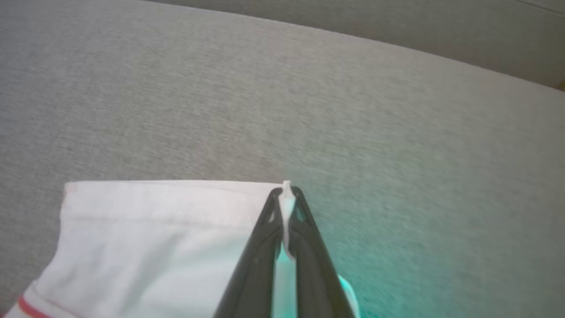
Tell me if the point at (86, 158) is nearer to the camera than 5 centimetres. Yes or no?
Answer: no
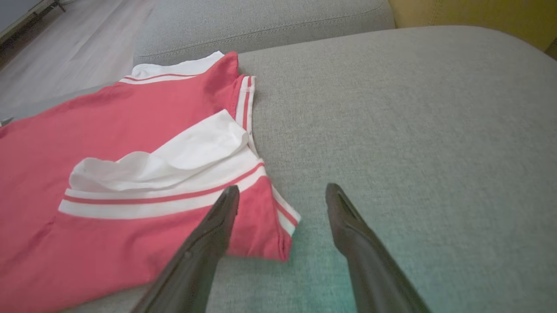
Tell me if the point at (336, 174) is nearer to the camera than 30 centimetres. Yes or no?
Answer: yes
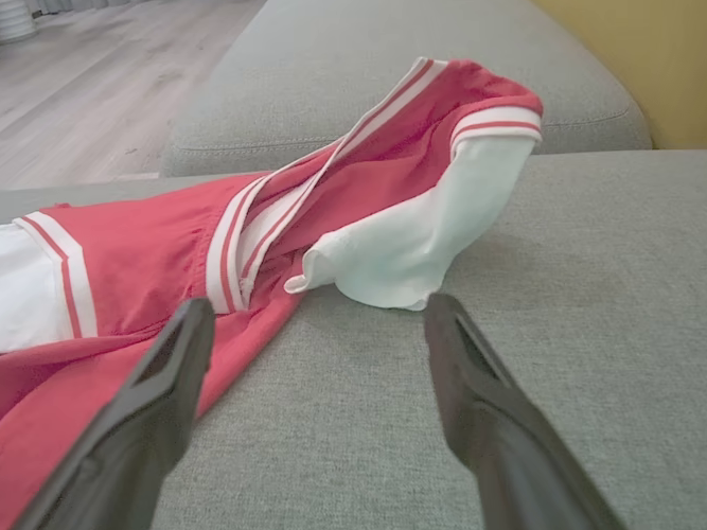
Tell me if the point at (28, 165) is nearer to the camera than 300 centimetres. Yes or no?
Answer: yes
